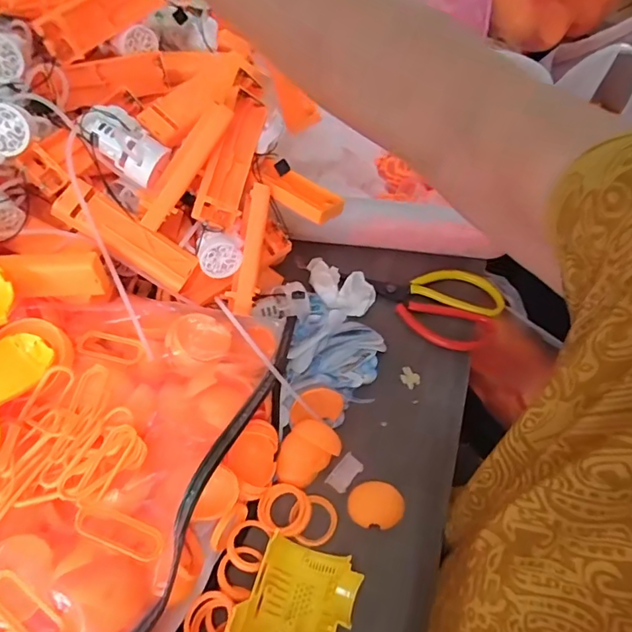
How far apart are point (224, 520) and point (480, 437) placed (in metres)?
0.456

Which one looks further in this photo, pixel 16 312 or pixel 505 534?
pixel 16 312

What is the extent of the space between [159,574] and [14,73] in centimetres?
37.8

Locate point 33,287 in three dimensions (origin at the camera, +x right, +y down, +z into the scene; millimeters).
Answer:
(-209, -21, 369)

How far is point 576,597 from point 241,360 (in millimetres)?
257

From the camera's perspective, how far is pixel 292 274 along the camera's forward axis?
0.510 m

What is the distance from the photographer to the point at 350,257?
0.521 metres

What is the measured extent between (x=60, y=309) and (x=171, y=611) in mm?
227

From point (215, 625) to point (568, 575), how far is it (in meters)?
0.226

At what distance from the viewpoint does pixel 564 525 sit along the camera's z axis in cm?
22.9

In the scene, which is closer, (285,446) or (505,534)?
(505,534)

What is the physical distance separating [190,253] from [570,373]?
0.292 meters

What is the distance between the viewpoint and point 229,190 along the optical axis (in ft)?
1.335

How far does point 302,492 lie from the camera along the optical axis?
1.221 ft

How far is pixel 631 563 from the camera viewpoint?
0.192 metres

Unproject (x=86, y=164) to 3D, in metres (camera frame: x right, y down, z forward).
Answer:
(-0.182, -0.120, 0.398)

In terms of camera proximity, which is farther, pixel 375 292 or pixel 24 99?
pixel 375 292

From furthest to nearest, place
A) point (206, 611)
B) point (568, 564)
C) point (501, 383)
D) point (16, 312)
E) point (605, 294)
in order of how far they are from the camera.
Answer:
point (501, 383)
point (16, 312)
point (206, 611)
point (605, 294)
point (568, 564)

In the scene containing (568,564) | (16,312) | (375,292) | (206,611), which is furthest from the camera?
(375,292)

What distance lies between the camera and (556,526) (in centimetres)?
23.2

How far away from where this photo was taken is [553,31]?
79.4cm

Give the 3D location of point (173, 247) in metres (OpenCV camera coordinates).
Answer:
(-0.115, -0.056, 0.404)

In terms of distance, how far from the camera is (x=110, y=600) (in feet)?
0.917
